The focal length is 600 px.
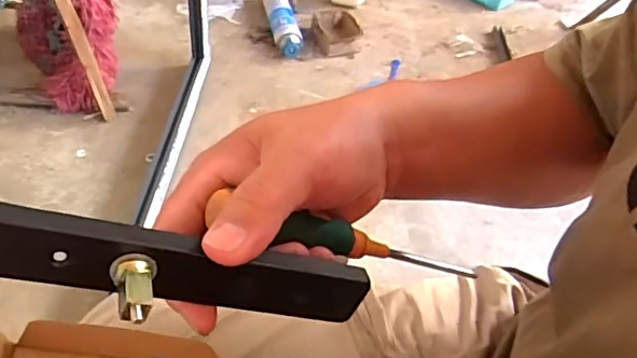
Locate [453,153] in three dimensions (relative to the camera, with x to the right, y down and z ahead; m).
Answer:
(0.082, -0.016, 0.381)

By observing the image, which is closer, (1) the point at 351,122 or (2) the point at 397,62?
(1) the point at 351,122

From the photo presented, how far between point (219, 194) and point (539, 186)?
0.251m

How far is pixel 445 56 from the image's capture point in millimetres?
1688

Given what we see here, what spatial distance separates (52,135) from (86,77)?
0.149m

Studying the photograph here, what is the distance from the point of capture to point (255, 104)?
143.9 centimetres

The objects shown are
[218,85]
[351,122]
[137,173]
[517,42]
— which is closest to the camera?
[351,122]

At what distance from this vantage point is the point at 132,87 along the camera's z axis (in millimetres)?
1444

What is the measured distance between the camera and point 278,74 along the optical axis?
1.518 m

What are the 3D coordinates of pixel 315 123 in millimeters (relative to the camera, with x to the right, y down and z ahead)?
(-2, -28, 306)

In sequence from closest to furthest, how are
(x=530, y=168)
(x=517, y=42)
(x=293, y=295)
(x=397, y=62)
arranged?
(x=293, y=295), (x=530, y=168), (x=397, y=62), (x=517, y=42)

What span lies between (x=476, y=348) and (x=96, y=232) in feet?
1.025

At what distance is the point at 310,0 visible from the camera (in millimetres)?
1861

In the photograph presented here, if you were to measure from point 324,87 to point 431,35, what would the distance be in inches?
16.68

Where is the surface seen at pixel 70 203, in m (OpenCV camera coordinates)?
(-0.493, 0.048, 1.163)

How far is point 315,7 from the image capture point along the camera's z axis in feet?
6.101

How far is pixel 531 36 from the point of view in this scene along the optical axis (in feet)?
5.997

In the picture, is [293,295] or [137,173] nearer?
[293,295]

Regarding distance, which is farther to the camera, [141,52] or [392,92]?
[141,52]

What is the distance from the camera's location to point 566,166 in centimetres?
42.7

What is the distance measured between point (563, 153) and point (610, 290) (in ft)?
0.370

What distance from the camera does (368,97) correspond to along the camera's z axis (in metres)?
0.352

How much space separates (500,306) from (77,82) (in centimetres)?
110.2
